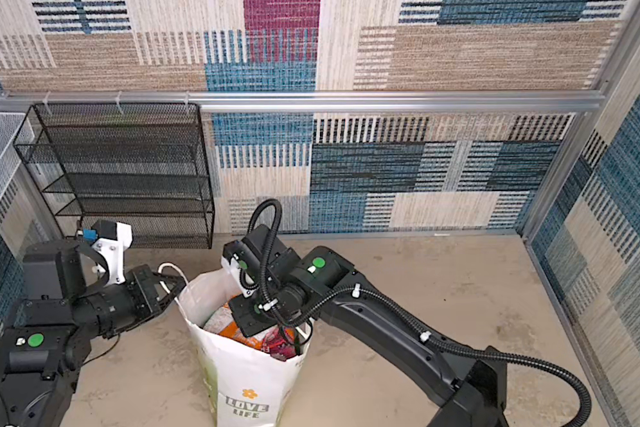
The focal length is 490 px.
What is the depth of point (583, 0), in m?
0.861
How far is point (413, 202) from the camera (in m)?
1.228
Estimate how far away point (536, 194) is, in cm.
120.3
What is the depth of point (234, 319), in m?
0.752
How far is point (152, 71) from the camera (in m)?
0.933
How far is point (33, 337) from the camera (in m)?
0.500
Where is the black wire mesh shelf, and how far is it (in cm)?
(88, 164), 110.6 cm
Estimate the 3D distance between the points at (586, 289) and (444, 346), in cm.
70.6
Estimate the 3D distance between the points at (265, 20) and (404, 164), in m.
0.461
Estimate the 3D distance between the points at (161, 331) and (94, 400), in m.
0.196
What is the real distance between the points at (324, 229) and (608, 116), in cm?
64.8
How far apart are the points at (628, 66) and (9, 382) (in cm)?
114.9
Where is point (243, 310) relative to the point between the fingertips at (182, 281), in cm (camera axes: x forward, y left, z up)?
2.9, -8.7, -4.3
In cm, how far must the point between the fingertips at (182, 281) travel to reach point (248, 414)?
26.3
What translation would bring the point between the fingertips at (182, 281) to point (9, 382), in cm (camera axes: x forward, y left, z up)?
-24.6, 12.1, -9.9
